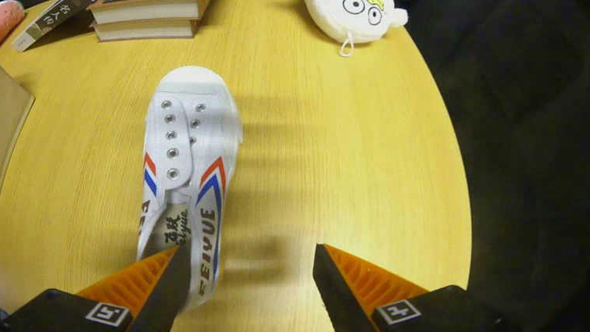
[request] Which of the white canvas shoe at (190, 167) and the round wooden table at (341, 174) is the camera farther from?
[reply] The round wooden table.
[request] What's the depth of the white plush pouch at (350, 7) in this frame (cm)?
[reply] ~28.8 cm.
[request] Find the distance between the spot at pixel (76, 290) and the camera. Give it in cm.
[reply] ~15.8 cm.
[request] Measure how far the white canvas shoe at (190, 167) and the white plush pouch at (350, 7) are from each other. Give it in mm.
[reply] ~319 mm.
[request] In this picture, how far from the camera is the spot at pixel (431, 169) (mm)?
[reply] ~305 mm.
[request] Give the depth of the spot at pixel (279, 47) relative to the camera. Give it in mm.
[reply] ~331 mm.
